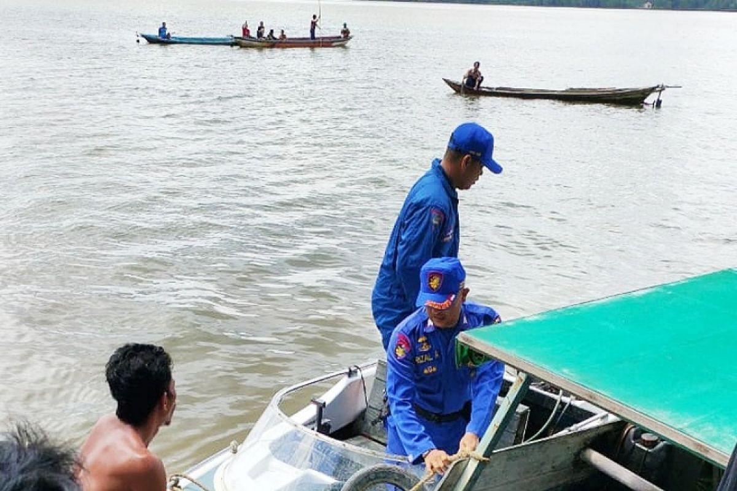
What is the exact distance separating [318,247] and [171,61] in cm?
2908

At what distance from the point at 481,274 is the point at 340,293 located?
8.05ft

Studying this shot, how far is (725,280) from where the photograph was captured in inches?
159

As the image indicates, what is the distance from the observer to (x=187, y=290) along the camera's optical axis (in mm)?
10648

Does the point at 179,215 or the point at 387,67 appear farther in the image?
the point at 387,67

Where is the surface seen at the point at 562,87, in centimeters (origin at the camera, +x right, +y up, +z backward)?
(923, 754, -3753)

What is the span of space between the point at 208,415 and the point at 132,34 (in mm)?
53628

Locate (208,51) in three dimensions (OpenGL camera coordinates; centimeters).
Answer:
(-895, 1084, -4406)

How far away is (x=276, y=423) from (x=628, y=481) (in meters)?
1.96

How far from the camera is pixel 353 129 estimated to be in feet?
77.4

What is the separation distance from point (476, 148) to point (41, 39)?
158 feet

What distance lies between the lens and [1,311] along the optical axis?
982 centimetres

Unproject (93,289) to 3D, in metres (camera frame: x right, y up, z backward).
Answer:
(-3.71, -0.59, -10.60)

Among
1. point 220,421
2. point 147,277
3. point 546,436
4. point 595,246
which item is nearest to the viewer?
point 546,436

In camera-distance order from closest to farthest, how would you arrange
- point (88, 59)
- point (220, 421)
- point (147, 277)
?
1. point (220, 421)
2. point (147, 277)
3. point (88, 59)

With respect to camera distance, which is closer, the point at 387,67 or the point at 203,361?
the point at 203,361

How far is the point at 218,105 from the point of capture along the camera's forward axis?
2648 centimetres

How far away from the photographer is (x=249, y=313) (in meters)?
10.1

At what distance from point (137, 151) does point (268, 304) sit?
33.0ft

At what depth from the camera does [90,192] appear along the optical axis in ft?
49.5

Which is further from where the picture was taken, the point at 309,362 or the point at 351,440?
the point at 309,362

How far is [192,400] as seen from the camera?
8.09 m

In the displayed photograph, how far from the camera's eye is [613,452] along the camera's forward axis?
4.51 m
